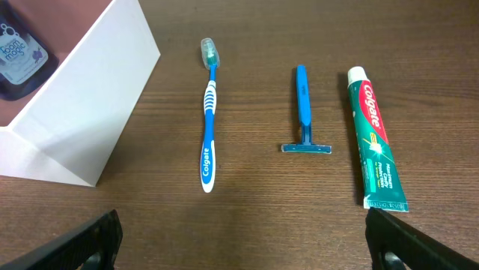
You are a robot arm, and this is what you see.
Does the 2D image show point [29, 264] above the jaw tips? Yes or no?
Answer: No.
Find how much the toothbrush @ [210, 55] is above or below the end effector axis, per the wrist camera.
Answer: The gripper's vertical error to the toothbrush @ [210, 55], expressed in its own frame, is 4 centimeters up.
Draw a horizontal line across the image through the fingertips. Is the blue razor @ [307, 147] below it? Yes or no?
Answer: No.
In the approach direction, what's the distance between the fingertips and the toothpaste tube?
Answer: The toothpaste tube lies ahead of the gripper tips, along the gripper axis, by 8 centimeters.
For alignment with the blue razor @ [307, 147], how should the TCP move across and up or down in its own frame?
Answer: The alignment correction needed for the blue razor @ [307, 147] in the gripper's own frame is 6 centimeters to the right and 3 centimeters down.
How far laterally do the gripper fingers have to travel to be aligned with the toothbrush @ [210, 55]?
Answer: Measured left/right from the fingertips, the toothbrush @ [210, 55] sits 3 centimeters to the left.
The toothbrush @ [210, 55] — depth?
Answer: The z-distance from the camera to the toothbrush @ [210, 55] is 29 centimeters.
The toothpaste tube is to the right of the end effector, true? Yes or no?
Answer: Yes.
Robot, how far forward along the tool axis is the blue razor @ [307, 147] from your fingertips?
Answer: The approach depth from the fingertips to the blue razor @ [307, 147] is about 12 centimeters.
